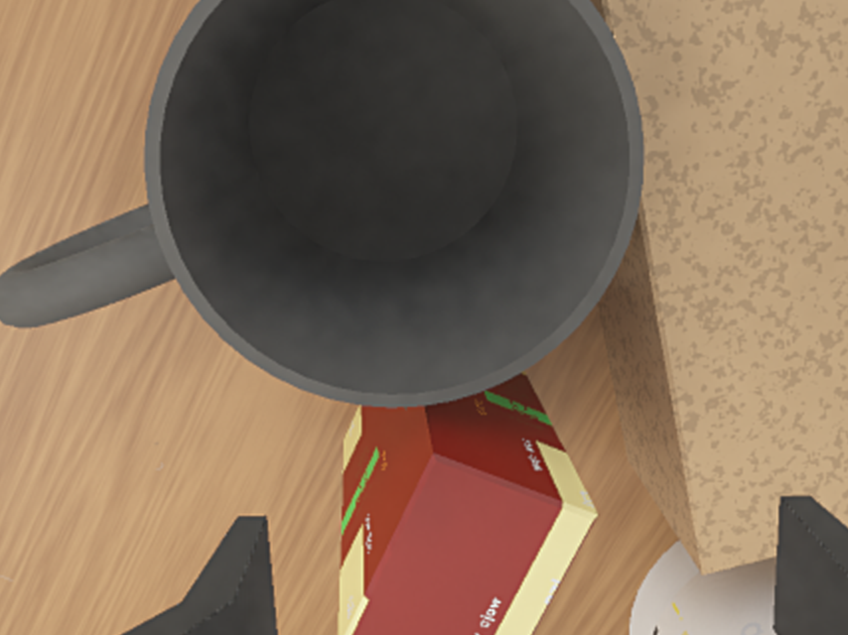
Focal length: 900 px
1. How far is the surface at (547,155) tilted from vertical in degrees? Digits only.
6
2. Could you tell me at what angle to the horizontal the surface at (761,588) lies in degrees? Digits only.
90
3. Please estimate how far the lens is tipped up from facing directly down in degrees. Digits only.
18
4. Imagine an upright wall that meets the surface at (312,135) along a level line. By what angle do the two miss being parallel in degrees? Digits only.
90
